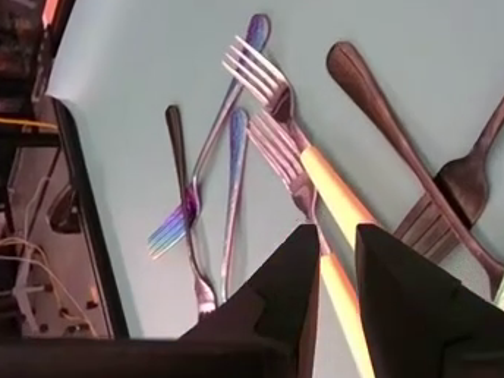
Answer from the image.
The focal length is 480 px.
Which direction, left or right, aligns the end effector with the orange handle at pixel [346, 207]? right
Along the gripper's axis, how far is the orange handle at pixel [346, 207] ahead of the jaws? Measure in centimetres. 11.8 cm
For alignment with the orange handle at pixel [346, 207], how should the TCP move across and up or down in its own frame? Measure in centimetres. 1.8 cm right, then 4.7 cm down
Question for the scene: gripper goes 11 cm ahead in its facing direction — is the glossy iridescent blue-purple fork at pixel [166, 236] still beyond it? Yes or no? yes
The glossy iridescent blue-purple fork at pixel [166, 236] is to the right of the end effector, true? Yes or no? no
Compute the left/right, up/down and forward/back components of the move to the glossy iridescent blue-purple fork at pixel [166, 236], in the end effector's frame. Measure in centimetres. 11.4 cm left, then 13.9 cm down, then 25.2 cm forward
